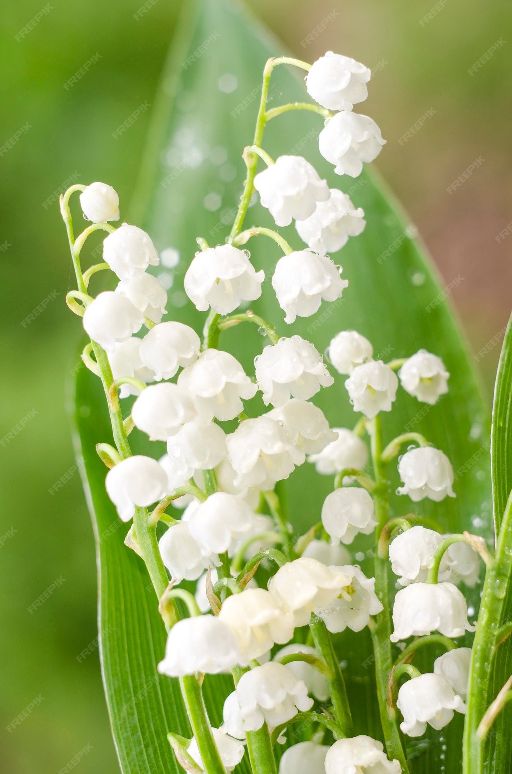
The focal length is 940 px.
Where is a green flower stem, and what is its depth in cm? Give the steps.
Location: (334, 677)
Edges: (317, 620), (349, 734)
Apparent span = √((349 − 317)² + (734 − 620)²) = 118 px
True span ≈ 1.3 cm
Depth = focal length × true span ÷ apparent span = 940 × 1.3 ÷ 118 = 10.4 cm
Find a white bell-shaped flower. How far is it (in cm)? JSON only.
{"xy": [306, 586], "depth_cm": 9.4}
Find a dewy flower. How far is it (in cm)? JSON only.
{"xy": [429, 610], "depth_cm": 9.9}
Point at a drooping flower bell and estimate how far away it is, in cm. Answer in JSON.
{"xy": [290, 370], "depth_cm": 9.9}
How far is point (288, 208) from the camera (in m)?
0.098
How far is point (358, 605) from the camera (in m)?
0.107
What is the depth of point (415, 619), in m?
0.099
